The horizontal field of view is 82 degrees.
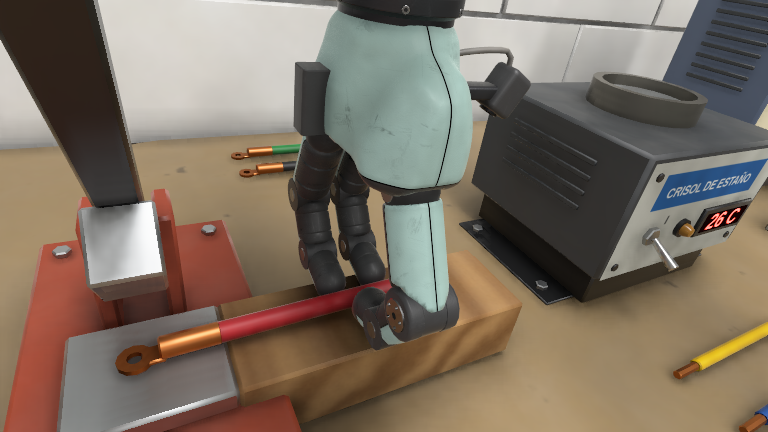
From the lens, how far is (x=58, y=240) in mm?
394

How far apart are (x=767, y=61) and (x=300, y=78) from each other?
2.104ft

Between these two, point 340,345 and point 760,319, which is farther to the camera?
point 760,319

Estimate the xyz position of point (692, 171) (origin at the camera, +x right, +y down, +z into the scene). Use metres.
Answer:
(0.245, -0.035, 0.352)

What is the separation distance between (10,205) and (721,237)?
27.97 inches

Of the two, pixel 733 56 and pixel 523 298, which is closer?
pixel 523 298

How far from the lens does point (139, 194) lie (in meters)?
0.198

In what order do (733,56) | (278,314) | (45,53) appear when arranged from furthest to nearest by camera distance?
(733,56) > (278,314) > (45,53)

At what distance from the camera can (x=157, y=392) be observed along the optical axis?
0.224 meters

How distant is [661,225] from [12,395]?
18.17 inches

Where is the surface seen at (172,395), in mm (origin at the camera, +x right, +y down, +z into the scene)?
(-107, 91, 224)

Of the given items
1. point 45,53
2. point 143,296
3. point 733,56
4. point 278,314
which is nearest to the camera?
point 45,53

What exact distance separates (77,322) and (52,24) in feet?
0.770

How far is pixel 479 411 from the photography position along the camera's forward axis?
30.1cm

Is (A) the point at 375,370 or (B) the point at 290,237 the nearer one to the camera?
(A) the point at 375,370

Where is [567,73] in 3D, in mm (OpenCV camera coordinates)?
(367, -285, 886)

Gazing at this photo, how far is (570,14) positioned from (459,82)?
0.765m

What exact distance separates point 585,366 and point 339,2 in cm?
31.7

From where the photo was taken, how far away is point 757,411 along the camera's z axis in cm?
32.3

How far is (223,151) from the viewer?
587 millimetres

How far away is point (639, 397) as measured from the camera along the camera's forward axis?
1.079 ft

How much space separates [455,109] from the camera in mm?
179

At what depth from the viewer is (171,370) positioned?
236mm
